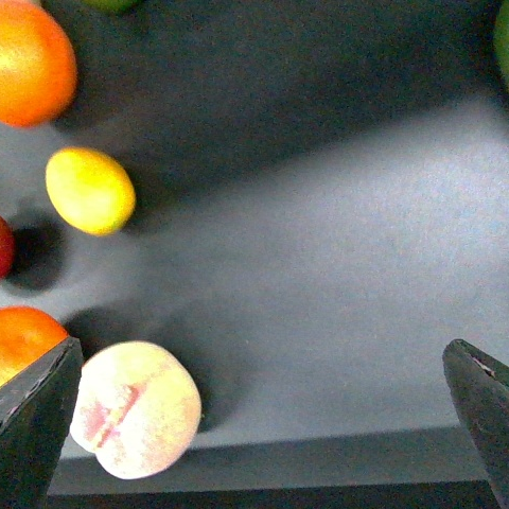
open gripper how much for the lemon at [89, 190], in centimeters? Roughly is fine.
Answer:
Approximately 7 centimeters.
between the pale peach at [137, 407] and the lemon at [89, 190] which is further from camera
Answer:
The lemon is farther.
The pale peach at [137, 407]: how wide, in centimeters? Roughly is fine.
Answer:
Roughly 8 centimeters.
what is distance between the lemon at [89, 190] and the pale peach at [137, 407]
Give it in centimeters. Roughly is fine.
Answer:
About 15 centimeters, straight-line.
